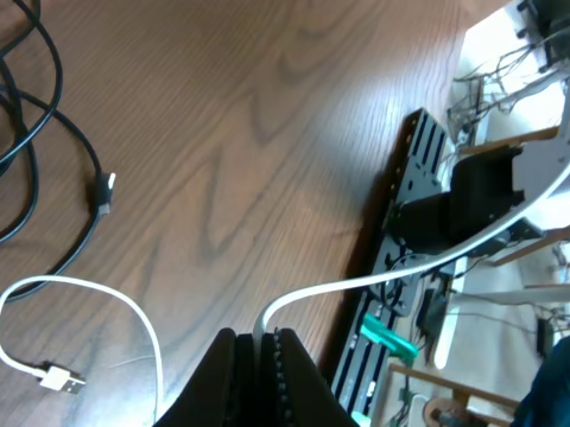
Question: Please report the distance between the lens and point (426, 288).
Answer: 170.9cm

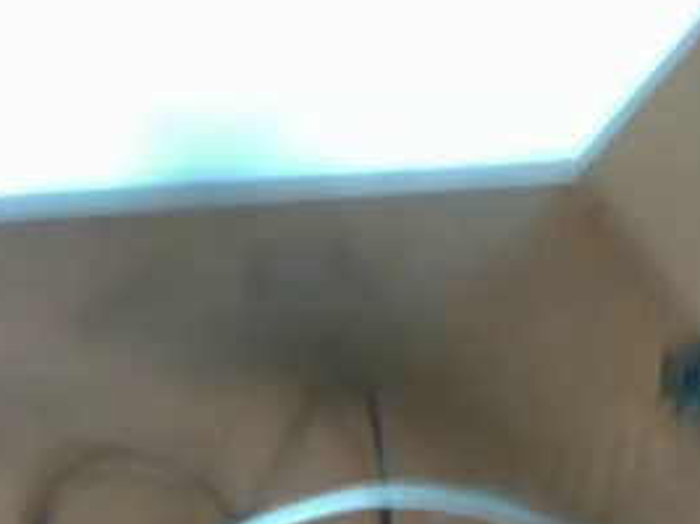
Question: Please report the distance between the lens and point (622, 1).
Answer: 80.1cm

